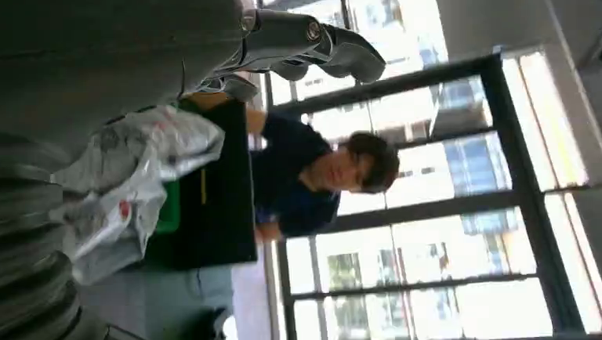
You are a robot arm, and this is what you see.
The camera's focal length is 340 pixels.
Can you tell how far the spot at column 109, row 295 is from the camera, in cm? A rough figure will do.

I'd estimate 52 cm.

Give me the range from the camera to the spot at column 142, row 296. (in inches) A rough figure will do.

23 in or so.

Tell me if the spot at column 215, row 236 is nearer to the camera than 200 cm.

yes

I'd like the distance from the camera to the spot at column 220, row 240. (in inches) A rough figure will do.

Estimated at 27 in.

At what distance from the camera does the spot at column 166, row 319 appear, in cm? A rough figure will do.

64 cm.

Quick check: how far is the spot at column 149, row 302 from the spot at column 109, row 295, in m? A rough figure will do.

My estimate is 0.10 m.

